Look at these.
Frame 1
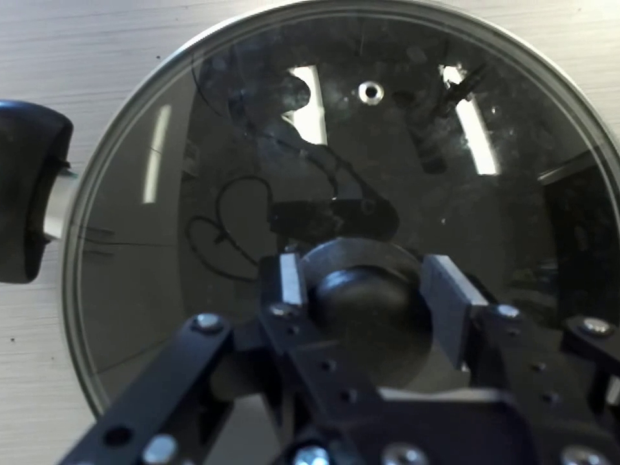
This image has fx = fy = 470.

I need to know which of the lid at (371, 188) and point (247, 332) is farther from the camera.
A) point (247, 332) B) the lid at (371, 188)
B)
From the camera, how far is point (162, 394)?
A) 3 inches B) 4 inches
B)
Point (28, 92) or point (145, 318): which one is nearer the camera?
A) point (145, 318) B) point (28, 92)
A)
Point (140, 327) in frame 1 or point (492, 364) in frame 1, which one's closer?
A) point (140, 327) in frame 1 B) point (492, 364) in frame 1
B)
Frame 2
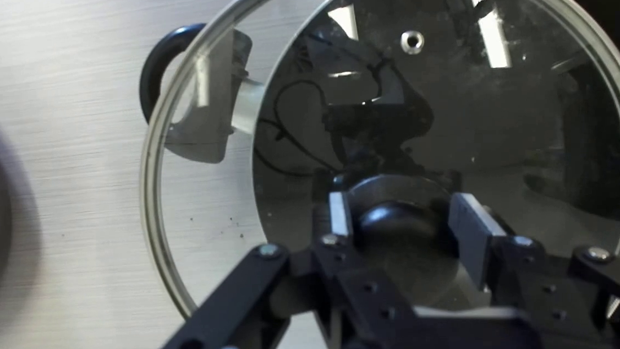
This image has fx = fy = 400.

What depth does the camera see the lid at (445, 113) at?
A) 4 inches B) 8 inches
B)
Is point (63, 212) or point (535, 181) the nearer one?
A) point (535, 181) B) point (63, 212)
A)
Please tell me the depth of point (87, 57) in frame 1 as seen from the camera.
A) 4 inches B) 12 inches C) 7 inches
B)
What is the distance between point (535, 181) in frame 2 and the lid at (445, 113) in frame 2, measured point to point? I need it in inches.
2 inches.
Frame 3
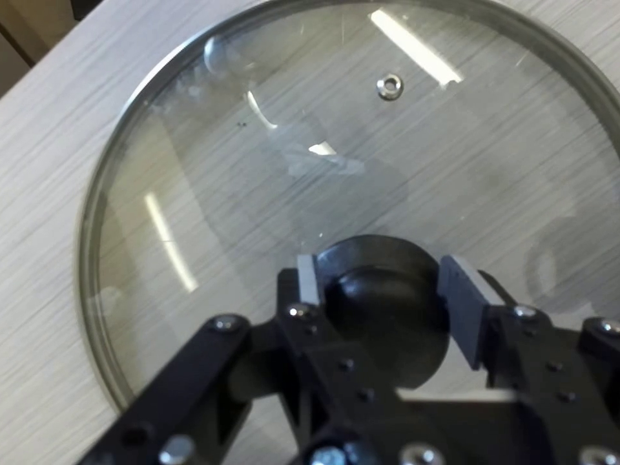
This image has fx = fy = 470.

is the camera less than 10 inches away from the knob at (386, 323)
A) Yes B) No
A)
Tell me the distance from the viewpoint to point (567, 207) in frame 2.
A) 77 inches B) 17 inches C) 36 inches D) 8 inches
D)
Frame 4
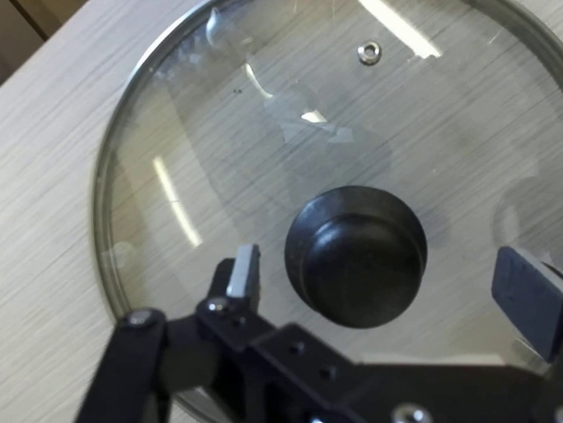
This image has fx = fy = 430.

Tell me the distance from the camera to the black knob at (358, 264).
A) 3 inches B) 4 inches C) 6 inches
C)
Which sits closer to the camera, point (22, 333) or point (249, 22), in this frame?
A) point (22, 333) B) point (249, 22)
B)
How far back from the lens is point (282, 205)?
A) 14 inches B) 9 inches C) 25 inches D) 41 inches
B)
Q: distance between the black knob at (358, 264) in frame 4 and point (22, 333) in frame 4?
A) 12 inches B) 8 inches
B)
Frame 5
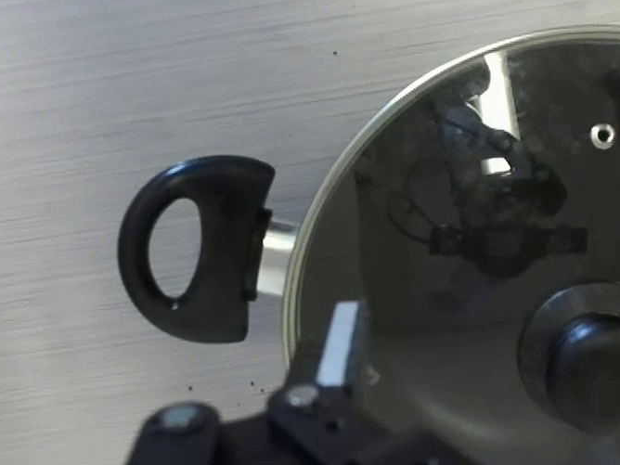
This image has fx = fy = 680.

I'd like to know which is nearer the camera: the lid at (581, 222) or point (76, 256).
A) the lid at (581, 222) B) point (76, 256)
A)
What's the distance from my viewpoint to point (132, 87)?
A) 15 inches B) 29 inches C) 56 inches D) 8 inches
A)
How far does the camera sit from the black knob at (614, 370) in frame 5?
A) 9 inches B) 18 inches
A)
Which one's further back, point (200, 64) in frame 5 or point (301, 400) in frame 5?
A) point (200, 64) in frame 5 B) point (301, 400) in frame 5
A)
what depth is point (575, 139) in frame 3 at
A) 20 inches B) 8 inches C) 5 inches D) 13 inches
B)
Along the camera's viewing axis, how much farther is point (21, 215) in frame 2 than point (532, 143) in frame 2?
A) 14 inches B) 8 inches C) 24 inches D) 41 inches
B)
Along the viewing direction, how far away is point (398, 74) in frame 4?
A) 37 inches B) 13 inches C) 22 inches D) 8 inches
D)
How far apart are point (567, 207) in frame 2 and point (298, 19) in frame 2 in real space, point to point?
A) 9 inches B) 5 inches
A)
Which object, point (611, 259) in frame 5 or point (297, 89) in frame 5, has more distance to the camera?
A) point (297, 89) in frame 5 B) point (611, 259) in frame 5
A)
